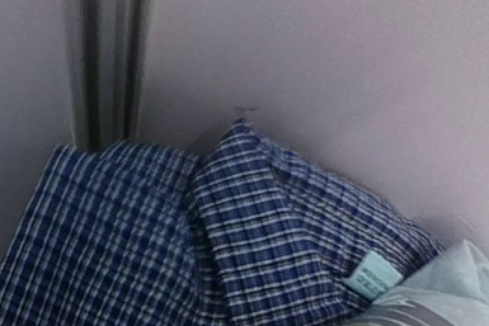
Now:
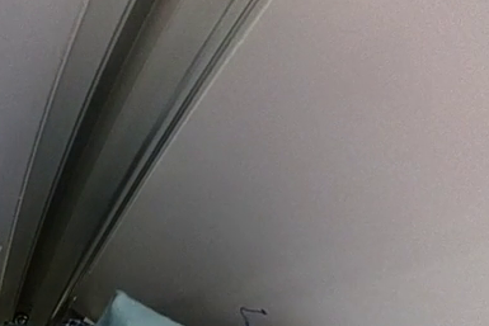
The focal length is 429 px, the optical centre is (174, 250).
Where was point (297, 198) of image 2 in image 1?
[233, 38]
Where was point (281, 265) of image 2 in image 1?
[244, 89]
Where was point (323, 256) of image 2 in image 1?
[267, 75]
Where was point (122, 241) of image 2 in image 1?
[144, 100]
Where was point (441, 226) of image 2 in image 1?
[332, 32]
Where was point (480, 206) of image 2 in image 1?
[352, 10]
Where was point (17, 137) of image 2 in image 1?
[48, 46]
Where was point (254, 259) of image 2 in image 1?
[226, 88]
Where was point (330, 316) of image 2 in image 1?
[293, 121]
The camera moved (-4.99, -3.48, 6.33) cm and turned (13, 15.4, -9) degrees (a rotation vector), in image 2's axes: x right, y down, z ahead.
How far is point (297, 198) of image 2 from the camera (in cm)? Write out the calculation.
Same point in image 1: (233, 38)
Lens distortion: too large to triangulate
Depth by eye ≈ 12.7 cm
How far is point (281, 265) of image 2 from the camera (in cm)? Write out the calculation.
Same point in image 1: (244, 89)
Lens distortion: too large to triangulate
Depth by eye ≈ 14.6 cm
